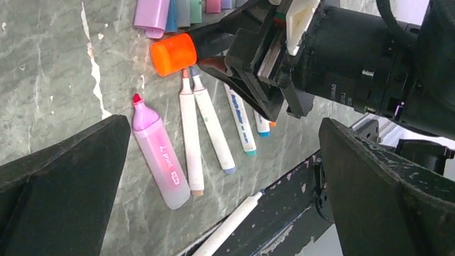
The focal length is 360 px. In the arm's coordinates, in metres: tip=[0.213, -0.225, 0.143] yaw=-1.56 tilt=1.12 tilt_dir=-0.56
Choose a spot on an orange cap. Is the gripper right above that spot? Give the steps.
Orange cap: pixel (173, 53)
Where the gripper would land: (77, 100)
Offset right in the picture ≈ 0.063 m
Offset up in the picture ≈ 0.033 m
Picture right, in the arm's axes = (cos(yaw), sin(yaw)) = (cos(-1.56), sin(-1.56)) = (0.011, -1.000)
Picture up, in the arm's axes = (-sin(yaw), cos(yaw)) = (1.000, 0.011)
Move = offset right × picture right + offset up × picture up = 0.063 × (0.011, -1.000) + 0.033 × (1.000, 0.011) = (0.034, -0.063) m
New position = tip + move = (0.213, -0.225) + (0.034, -0.063) = (0.247, -0.288) m
Distance to move = √(0.034² + (-0.063)²) = 0.072 m
Lined up (within 0.02 m)? 0.072 ≥ 0.02, so no
